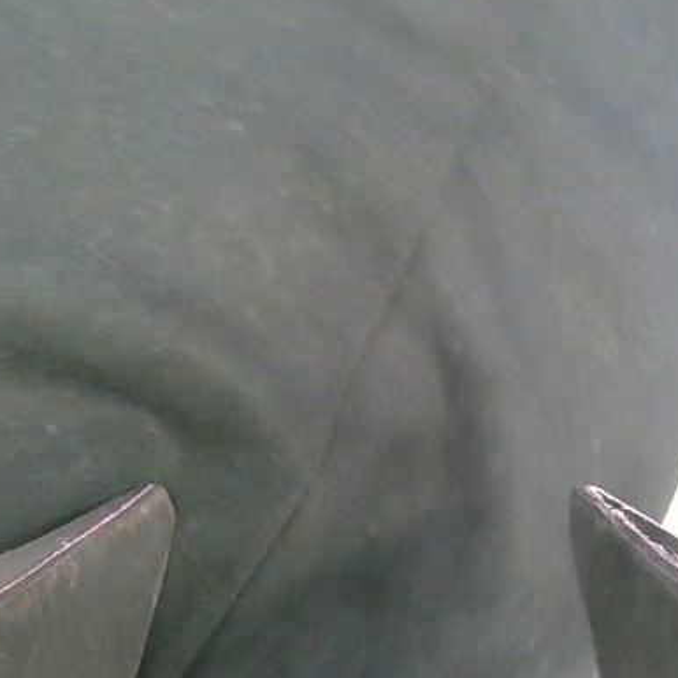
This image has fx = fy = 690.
What is the forward (approach-axis) distance from the jaw tips to the long black cloth t-shirt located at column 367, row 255? Give it in inches. Leave out the unit.
2.1
